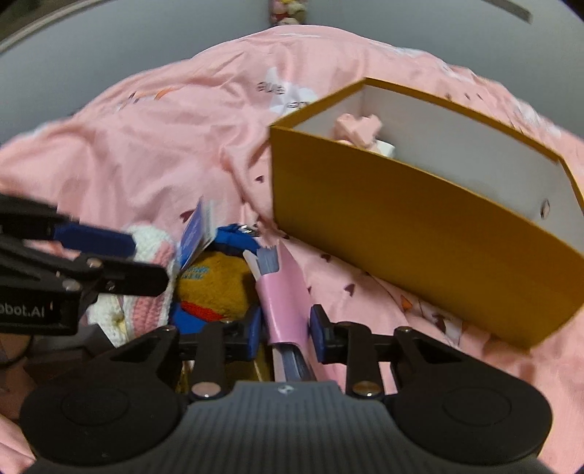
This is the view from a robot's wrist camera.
<question>The flat pink case at [285, 310] and the spot at [239, 306]: distance? (in inches) Write numbers in words.</question>
<answer>three inches</answer>
<question>Estimate the distance between the camera and the blue tag at [197, 233]. (in inches) Write numbers in words.</question>
<answer>eight inches</answer>
<question>What distance separates the brown bear plush at [215, 280] from the camera? (in inches) Write numbers in words.</question>
<answer>seven inches</answer>
<question>Please tell me the depth of the white crochet bunny at [153, 237] as seen from the camera. (in inches) Write numbers in words.</question>
<answer>seven inches</answer>
<question>what's the real distance the blue tag at [197, 233] to the open orange cardboard box at [401, 233]
(in inches) Write numbers in words.</question>
<answer>six inches</answer>
<question>What depth does the camera see the flat pink case at [285, 310] at? (in inches) Write numbers in words.</question>
<answer>five inches</answer>
<question>Tell me how far into the scene the open orange cardboard box at [401, 233] sits, measured from the camera. (in inches) Write numbers in words.</question>
<answer>eight inches</answer>
